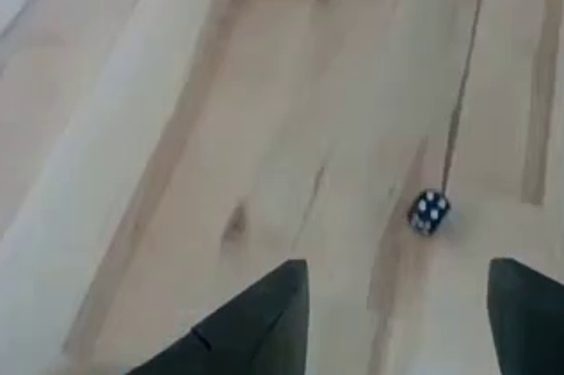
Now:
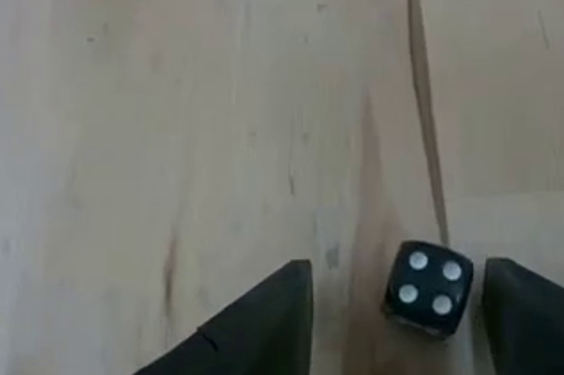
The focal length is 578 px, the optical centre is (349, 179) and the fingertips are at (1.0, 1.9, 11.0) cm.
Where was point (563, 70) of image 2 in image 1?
[518, 149]
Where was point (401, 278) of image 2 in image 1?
[420, 197]
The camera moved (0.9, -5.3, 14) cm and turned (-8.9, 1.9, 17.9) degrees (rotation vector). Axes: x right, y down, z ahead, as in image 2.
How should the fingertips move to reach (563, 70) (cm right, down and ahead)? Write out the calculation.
In image 1: (518, 149)
Lens distortion: small
With the camera's turn undone = (518, 149) rotated by (8.9, -1.9, -17.9) degrees = (470, 11)
Shift in x = 470 - 563 = -93 px
Pixels from centre = 470 - 349 = 121 px
Depth = (focal length * move right - pixels from centre * move ahead) / shift = (578 * 0.9 - 121 * 14) / (-93) = (520.2 - 1694) / (-93) = -1173.8 / (-93) = 12.6 cm
Right of the camera = (x - centre x) * depth / focal length = (563 - 349) * 12.6 / 578 = 4.7 cm
Down from the camera = (y - centre y) * depth / focal length = (70 - 179) * 12.6 / 578 = -2.4 cm
Offset = (right, down, depth) - fingertips = (4.7, -2.4, 12.6) - (1.0, 1.9, 11.0) = (3.7, -4.3, 1.6) cm
Between the fingers? no
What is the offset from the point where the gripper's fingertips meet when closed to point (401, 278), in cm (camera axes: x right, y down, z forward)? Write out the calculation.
In image 1: (420, 197)
Lens distortion: small
With the camera's turn undone = (420, 197) rotated by (8.9, -1.9, -17.9) degrees = (390, 88)
Shift in y = 88 - 278 = -190 px
Pixels from centre = 88 - 179 = -91 px
Depth = (focal length * move down - pixels from centre * move ahead) / shift = (578 * (-5.3) - (-91) * 14) / (-190) = (-3063.4 - (-1274)) / (-190) = -1789.4 / (-190) = 9.4 cm
Right of the camera = (x - centre x) * depth / focal length = (401 - 349) * 9.4 / 578 = 0.8 cm
Down from the camera = (y - centre y) * depth / focal length = (278 - 179) * 9.4 / 578 = 1.6 cm
Offset = (right, down, depth) - fingertips = (0.8, 1.6, 9.4) - (1.0, 1.9, 11.0) = (-0.2, -0.3, -1.6) cm
Between the fingers? yes
